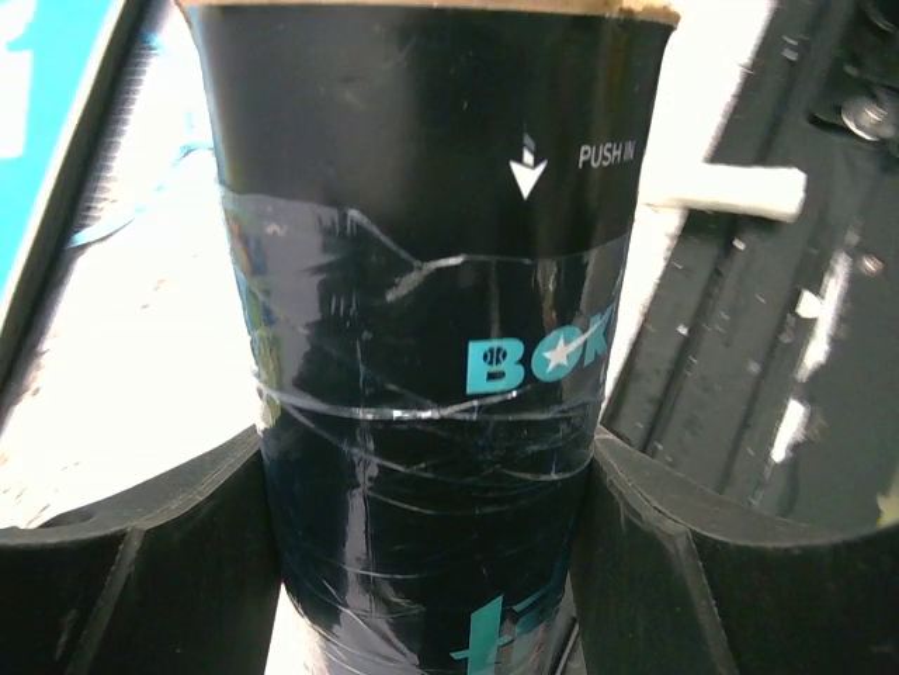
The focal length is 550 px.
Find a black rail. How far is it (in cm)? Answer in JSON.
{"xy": [788, 352], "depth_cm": 32.6}
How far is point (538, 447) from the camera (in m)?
0.082
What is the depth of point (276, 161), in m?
0.064
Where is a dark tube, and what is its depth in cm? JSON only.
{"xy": [423, 210], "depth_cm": 6.1}
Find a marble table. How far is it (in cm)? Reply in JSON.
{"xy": [128, 352], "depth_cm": 37.0}
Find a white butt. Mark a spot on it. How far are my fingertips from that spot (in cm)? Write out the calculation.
Where the fingertips would meet: pixel (429, 413), depth ≈ 14.9 cm
White butt: pixel (724, 190), depth ≈ 33.0 cm
Ahead = object depth − fingertip depth = 33.0 − 14.9 = 18.1 cm
Right of the fingertips ≈ 17.0 cm
Down from the fingertips ≈ -11.2 cm
Distance = √(ahead² + right² + down²) = √(18.1² + 17.0² + (-11.2)²) = 27.2 cm
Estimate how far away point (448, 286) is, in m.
0.065
